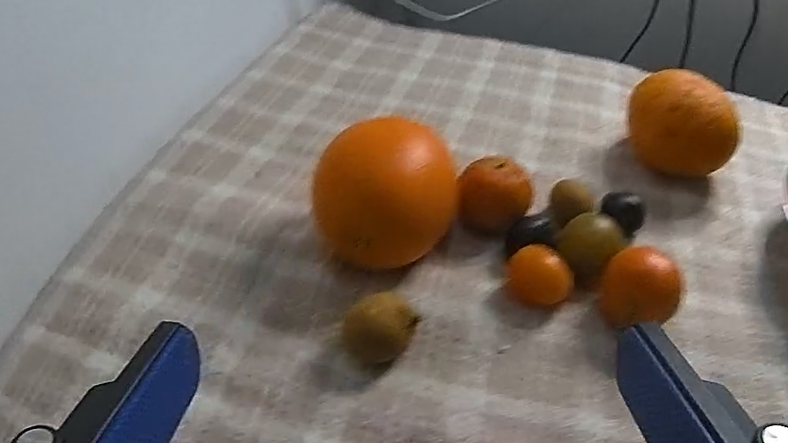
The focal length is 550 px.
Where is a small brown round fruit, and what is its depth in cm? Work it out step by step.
Location: (376, 330)
Opposite edges: (351, 354), (406, 300)
Apparent size = √((406 - 351)² + (354 - 300)²) = 77 px
Real size ≈ 2.9 cm
Distance from the camera = focal length · real size / apparent size = 550 · 2.9 / 77 = 20.7 cm
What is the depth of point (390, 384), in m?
0.194
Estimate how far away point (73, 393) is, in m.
0.174
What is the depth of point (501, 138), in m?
0.327
